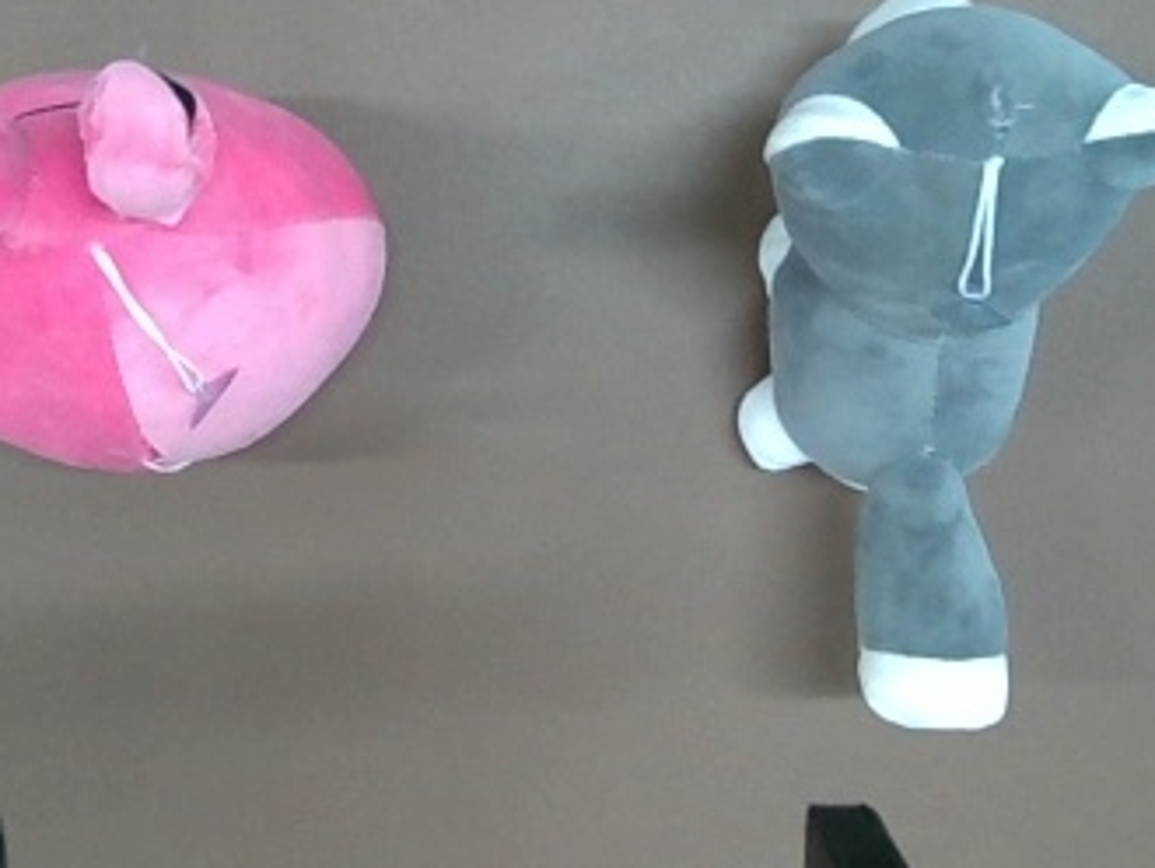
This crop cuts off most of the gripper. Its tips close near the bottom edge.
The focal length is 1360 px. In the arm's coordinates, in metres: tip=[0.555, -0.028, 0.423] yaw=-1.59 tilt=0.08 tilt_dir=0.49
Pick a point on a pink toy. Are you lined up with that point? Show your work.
Pink toy: at (127, 271)
Where the gripper would land: (503, 434)
Gap right in the image ≈ -0.114 m
Gap up in the image ≈ 0.072 m
Image right, in the arm's axes = (cos(yaw), sin(yaw)) = (cos(-1.59), sin(-1.59)) = (-0.019, -1.000)
Image up, in the arm's axes = (-sin(yaw), cos(yaw)) = (1.000, -0.019)
Move = gap right * image right + gap up * image up = -0.114 * (-0.019, -1.000) + 0.072 * (1.000, -0.019) = (0.074, 0.113) m
Target = tip + move = (0.555, -0.028) + (0.074, 0.113) = (0.629, 0.085) m
Length of the move = sqrt(0.074^2 + 0.113^2) = 0.135 m
Lined up (within 0.02 m)? 0.135 >= 0.02, so no
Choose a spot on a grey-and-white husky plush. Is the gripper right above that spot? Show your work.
Grey-and-white husky plush: at (946, 250)
Where the gripper would land: (503, 434)
Gap right in the image ≈ 0.148 m
Gap up in the image ≈ 0.075 m
Image right, in the arm's axes = (cos(yaw), sin(yaw)) = (cos(-1.59), sin(-1.59)) = (-0.019, -1.000)
Image up, in the arm's axes = (-sin(yaw), cos(yaw)) = (1.000, -0.019)
Move = gap right * image right + gap up * image up = 0.148 * (-0.019, -1.000) + 0.075 * (1.000, -0.019) = (0.072, -0.149) m
Target = tip + move = (0.555, -0.028) + (0.072, -0.149) = (0.627, -0.177) m
Length of the move = sqrt(0.072^2 + (-0.149)^2) = 0.165 m
Lined up (within 0.02 m)? 0.165 >= 0.02, so no
